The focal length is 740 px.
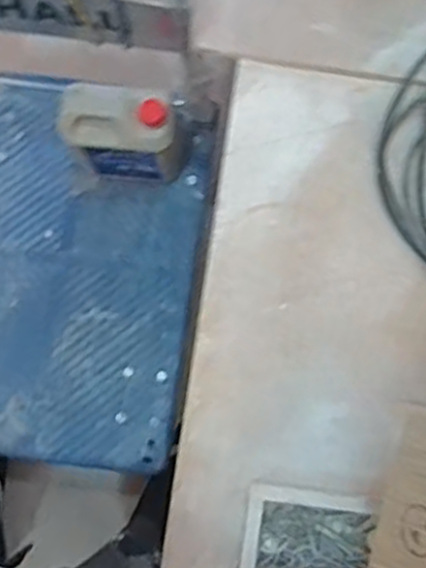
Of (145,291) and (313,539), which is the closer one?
(313,539)

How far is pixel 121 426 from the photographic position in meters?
1.313

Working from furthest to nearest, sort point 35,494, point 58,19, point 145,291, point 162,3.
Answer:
1. point 35,494
2. point 145,291
3. point 58,19
4. point 162,3

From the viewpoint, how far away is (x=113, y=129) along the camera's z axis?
114.9 cm

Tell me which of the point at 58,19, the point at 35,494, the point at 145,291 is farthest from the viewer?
the point at 35,494

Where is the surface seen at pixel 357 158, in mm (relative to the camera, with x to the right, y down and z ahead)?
(198, -172, 993)

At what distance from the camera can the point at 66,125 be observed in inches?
45.38

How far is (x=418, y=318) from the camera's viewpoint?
0.988 meters

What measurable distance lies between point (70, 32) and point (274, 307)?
1.690 ft

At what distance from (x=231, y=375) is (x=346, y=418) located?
15.8 cm

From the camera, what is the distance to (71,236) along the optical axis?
1.338m

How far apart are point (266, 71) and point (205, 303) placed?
33.7 centimetres

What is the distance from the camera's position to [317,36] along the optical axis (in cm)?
101.6

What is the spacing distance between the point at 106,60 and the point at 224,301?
0.751 metres

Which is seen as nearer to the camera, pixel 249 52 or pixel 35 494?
pixel 249 52

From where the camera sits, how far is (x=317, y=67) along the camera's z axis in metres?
1.014

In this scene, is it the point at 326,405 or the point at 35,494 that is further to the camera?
the point at 35,494

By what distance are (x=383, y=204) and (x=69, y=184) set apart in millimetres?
613

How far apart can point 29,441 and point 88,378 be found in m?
0.143

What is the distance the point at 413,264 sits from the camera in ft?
3.246

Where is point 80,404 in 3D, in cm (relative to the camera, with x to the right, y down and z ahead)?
(-23.1, 20.9, 131.5)

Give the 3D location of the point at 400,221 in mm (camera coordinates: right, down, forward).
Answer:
(255, -85, 992)

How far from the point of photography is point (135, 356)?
1328 millimetres
